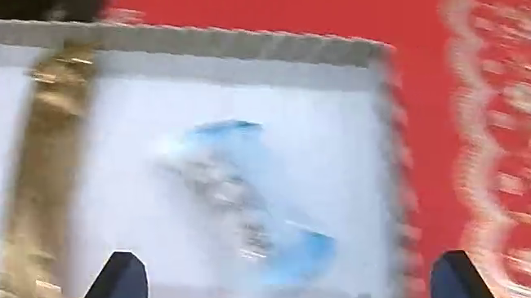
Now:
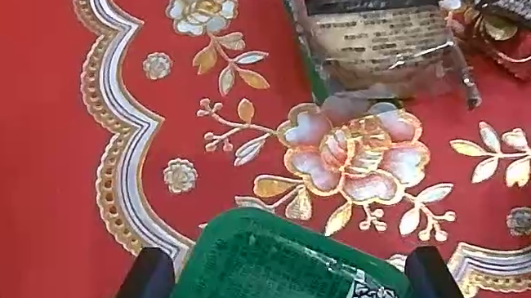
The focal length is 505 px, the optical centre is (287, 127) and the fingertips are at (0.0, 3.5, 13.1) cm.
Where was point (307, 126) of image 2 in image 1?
out of view
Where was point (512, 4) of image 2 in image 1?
out of view
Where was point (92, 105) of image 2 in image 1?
[456, 124]
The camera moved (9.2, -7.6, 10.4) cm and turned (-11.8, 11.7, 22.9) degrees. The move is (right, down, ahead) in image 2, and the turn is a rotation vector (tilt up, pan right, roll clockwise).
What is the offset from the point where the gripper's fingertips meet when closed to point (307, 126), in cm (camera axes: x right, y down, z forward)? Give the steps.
In image 1: out of view, so can't triangulate
Estimated depth ~ 17.2 cm
Right of the camera = (x - centre x) * depth / focal length = (307 - 287) * 17.2 / 505 = 0.7 cm
Down from the camera = (y - centre y) * depth / focal length = (126 - 127) * 17.2 / 505 = 0.0 cm
Offset = (right, down, depth) - fingertips = (0.7, 0.0, 17.2) - (0.0, 3.5, 13.1) = (0.7, -3.5, 4.1) cm
Is that point where the fingertips would close? no
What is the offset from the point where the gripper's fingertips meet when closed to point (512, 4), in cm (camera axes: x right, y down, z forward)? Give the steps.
In image 1: out of view, so can't triangulate
Estimated depth ~ 16.9 cm
Right of the camera ~ 8.3 cm
Down from the camera ~ -4.5 cm
Offset = (right, down, depth) - fingertips = (8.3, -4.5, 16.9) - (0.0, 3.5, 13.1) = (8.3, -8.0, 3.8) cm
Is that point where the fingertips would close? no
